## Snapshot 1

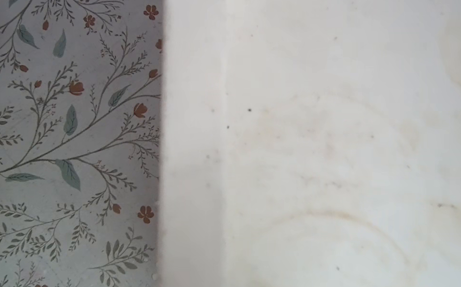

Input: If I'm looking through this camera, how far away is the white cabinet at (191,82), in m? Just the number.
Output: 0.074
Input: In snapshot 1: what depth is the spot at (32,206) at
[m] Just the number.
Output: 0.314
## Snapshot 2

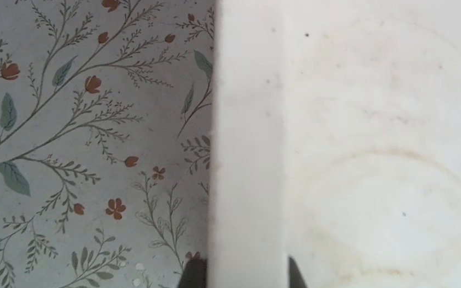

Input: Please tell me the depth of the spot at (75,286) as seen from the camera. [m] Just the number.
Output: 0.340
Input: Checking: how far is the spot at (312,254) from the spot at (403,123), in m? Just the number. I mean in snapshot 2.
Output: 0.045
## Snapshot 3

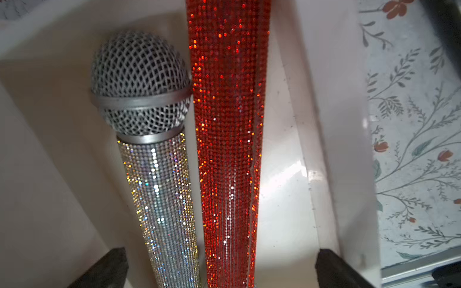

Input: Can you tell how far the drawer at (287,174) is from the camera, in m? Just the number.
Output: 0.158
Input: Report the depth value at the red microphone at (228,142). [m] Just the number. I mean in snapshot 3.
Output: 0.100
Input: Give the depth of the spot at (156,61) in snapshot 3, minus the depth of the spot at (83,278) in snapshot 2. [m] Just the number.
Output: -0.250
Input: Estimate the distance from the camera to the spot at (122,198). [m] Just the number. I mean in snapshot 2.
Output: 0.338
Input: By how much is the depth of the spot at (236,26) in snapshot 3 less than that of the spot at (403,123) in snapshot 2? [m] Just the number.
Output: 0.028
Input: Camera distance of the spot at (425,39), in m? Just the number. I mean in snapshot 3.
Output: 0.172
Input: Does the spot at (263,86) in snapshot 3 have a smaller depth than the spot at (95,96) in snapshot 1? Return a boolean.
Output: True
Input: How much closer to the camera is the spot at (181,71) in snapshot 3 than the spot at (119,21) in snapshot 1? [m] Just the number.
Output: 0.245
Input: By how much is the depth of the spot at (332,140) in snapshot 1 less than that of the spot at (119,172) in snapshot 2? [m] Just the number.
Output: 0.226
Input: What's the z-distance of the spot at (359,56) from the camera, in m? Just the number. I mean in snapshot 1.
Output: 0.115
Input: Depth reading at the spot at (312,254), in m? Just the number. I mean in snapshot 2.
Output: 0.111
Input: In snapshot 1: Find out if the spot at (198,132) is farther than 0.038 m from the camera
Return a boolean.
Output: True
